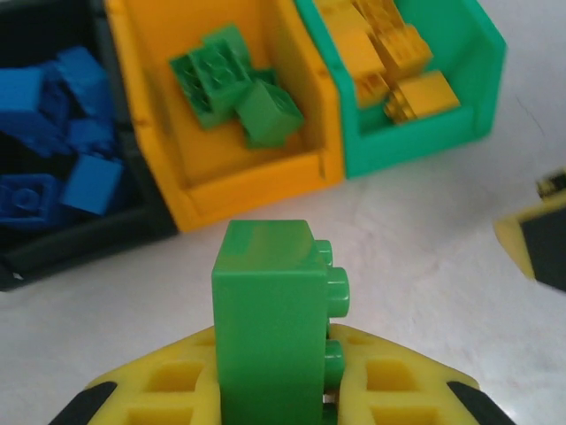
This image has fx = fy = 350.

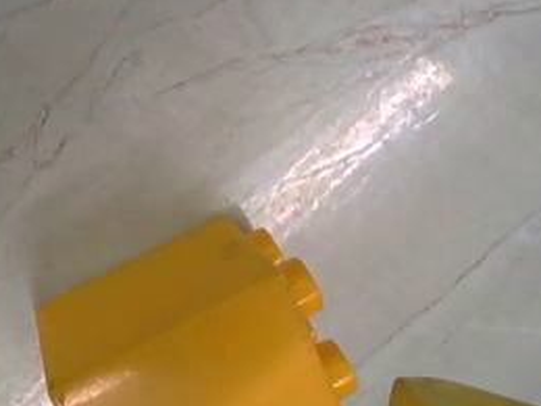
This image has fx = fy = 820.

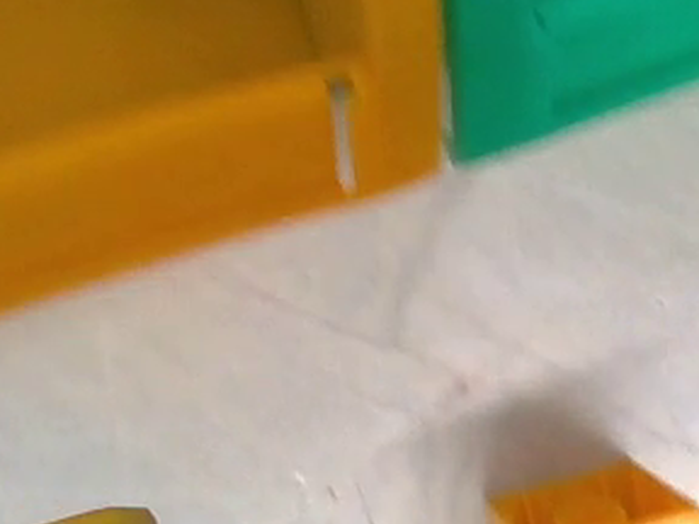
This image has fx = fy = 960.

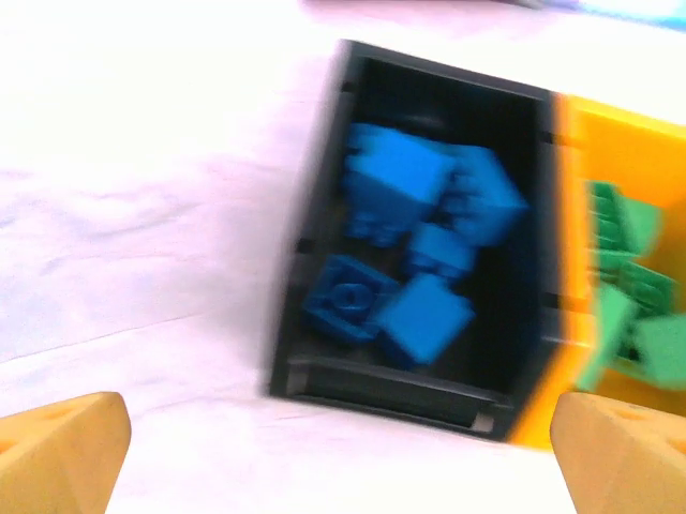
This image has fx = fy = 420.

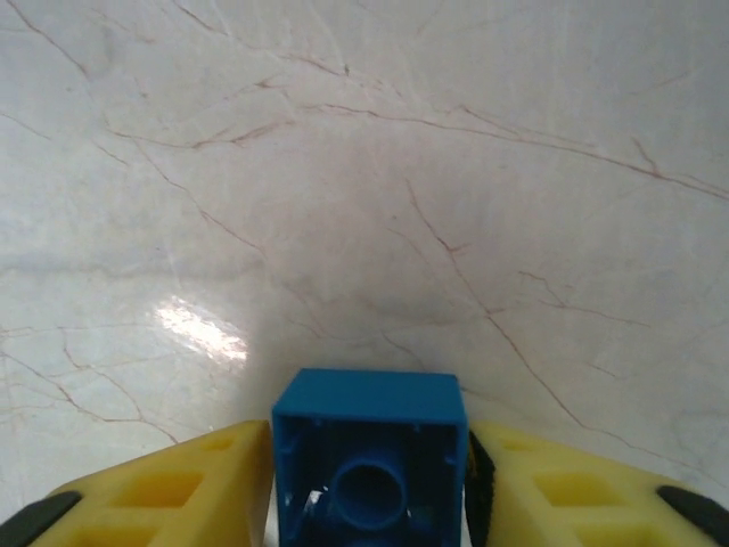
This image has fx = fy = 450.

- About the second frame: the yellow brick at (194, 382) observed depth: 5 in
